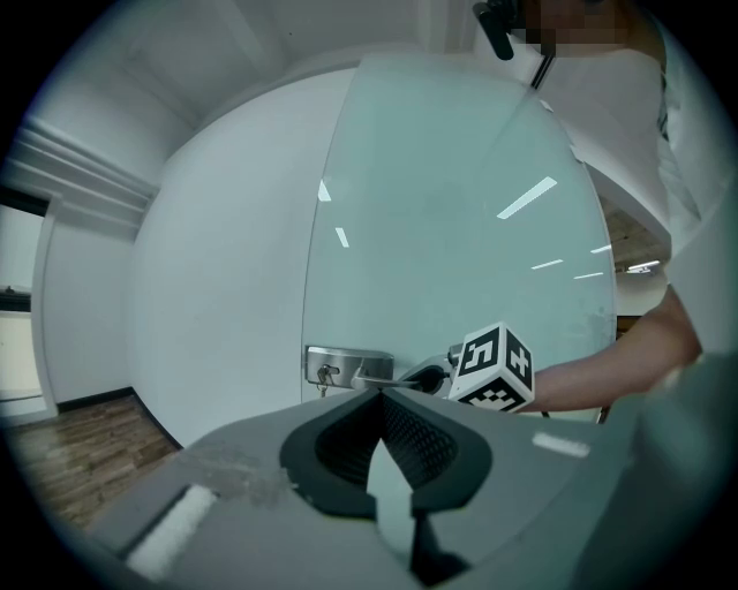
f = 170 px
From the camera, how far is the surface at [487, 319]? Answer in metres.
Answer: 0.331 m
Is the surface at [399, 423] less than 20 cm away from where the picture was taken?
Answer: yes
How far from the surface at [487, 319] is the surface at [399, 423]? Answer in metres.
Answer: 0.345 m
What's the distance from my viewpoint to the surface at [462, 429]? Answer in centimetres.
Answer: 5.2 cm
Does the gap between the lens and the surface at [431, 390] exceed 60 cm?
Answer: no
